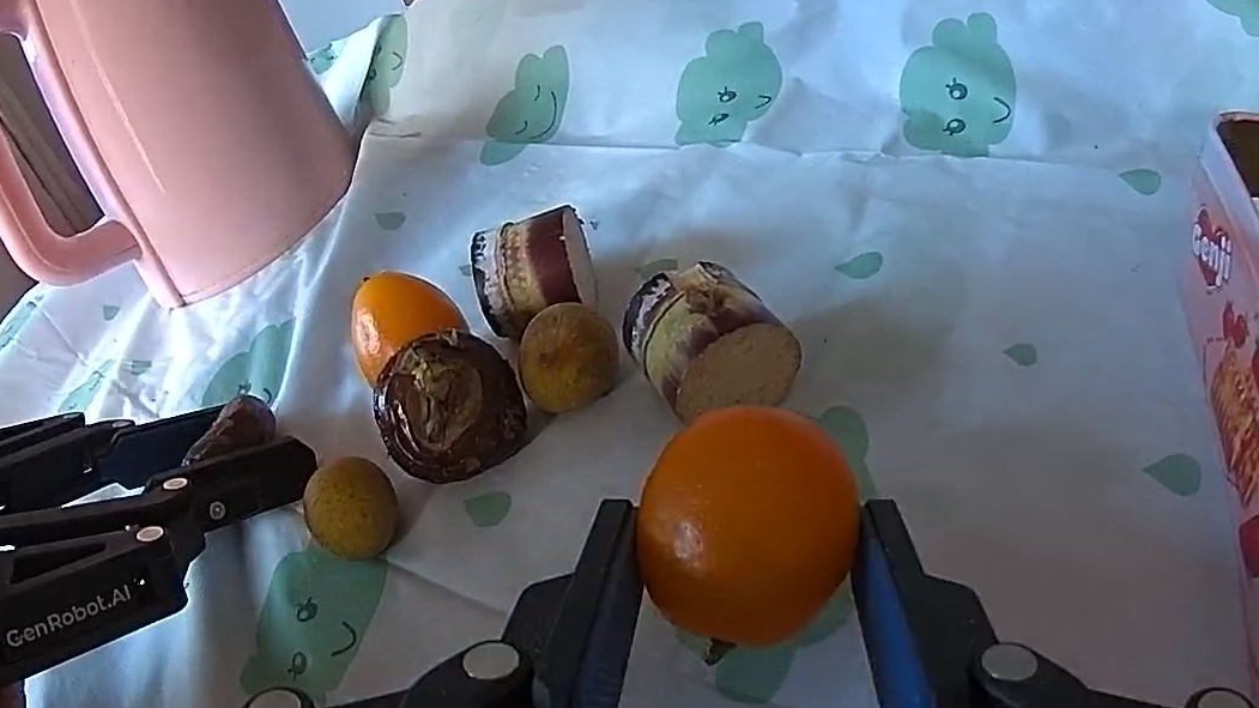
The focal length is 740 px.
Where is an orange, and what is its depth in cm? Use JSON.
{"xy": [749, 540], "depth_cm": 10.0}
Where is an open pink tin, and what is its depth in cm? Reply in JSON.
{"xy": [1244, 418], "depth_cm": 12.8}
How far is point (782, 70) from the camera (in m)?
0.279
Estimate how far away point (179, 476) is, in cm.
14.5
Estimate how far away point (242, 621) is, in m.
0.152
